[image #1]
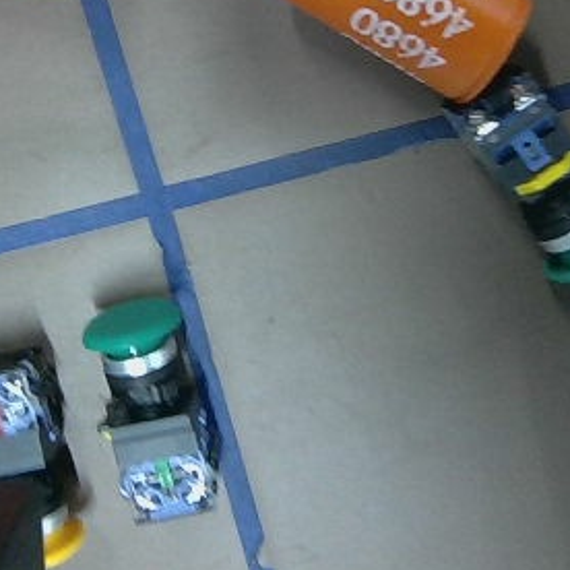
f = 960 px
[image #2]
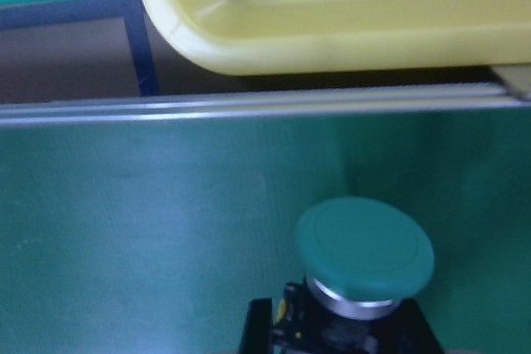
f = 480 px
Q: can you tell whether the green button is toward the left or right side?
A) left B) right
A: B
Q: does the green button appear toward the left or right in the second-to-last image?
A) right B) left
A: B
